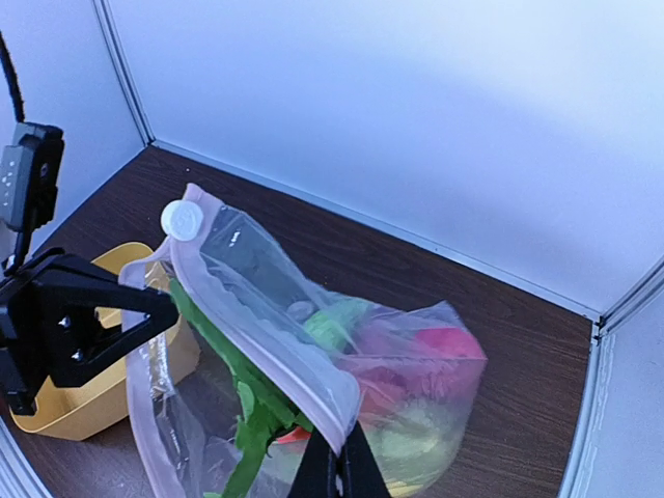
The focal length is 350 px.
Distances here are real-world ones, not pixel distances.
What distance separates point x=430, y=100 from point x=367, y=272? 28.8 centimeters
For my depth test, please say which of point x=141, y=314 and point x=139, y=148 is the farther object. point x=139, y=148
At what distance from the camera does point x=105, y=288 appear? 15.5 centimeters
Point x=367, y=272 and point x=430, y=100: which one is nearer to the camera? point x=430, y=100
Estimate the real-world distance between point x=105, y=288 and point x=578, y=369. 61.8 centimeters
What depth would a depth sensor at the camera report for point x=554, y=335? 49.5 centimeters
Less than 80 centimeters from the camera: is that where point x=578, y=369 is? (yes/no) yes
